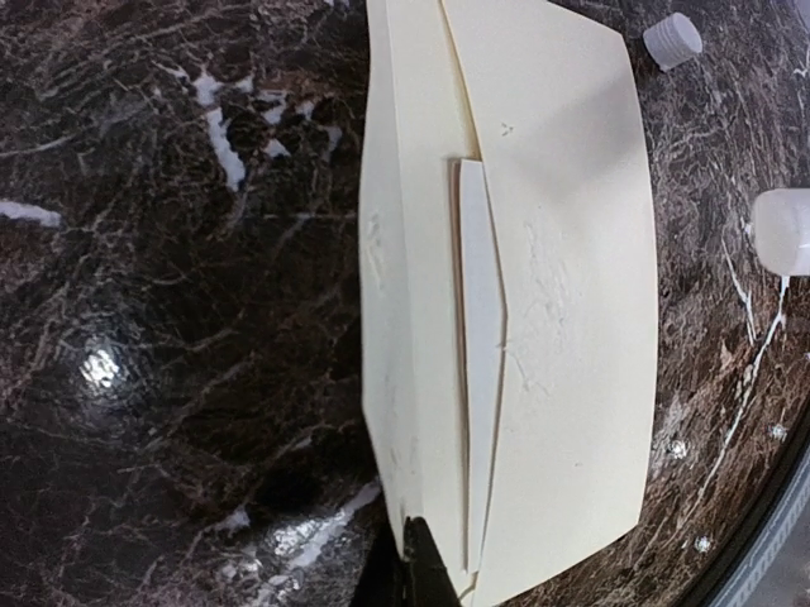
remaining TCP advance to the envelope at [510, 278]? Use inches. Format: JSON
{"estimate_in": 2.3}
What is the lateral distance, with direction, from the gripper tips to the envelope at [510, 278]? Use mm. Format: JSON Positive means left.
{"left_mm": -32}
